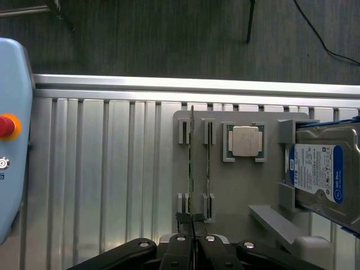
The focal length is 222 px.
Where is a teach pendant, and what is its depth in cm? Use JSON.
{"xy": [11, 141], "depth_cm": 30.2}
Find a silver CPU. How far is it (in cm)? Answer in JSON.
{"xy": [246, 141], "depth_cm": 32.0}
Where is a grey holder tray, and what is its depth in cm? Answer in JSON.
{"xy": [225, 192], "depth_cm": 33.1}
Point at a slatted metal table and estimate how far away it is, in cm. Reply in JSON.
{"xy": [101, 169], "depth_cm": 33.6}
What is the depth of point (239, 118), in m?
0.335
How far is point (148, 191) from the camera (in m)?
0.337
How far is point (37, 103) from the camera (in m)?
0.334
